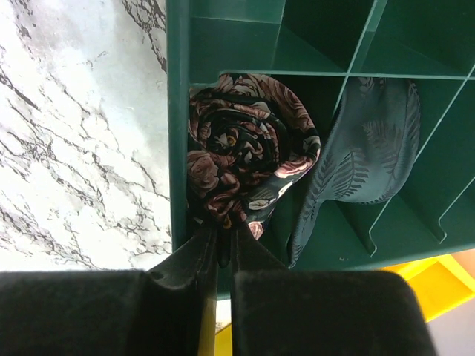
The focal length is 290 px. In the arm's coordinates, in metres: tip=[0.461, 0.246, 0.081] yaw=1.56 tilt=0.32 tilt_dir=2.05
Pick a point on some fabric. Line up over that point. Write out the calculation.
Fabric: pixel (254, 141)
Going straight down, the gripper lands at: (204, 150)
Gap right in the image ~ 0.016 m
Gap up in the image ~ 0.039 m
Image right, in the arm's axes = (cos(yaw), sin(yaw)) = (cos(1.56), sin(1.56)) = (0.011, 1.000)
Image up, in the arm's axes = (-sin(yaw), cos(yaw)) = (-1.000, 0.011)
Move = gap right * image right + gap up * image up = 0.016 * (0.011, 1.000) + 0.039 * (-1.000, 0.011) = (-0.039, 0.016) m
New position = tip + move = (0.461, 0.246) + (-0.039, 0.016) = (0.422, 0.262) m
Distance to move = sqrt((-0.039)**2 + 0.016**2) = 0.042 m
Lined up before the move (within 0.02 m)? 0.042 >= 0.02, so no
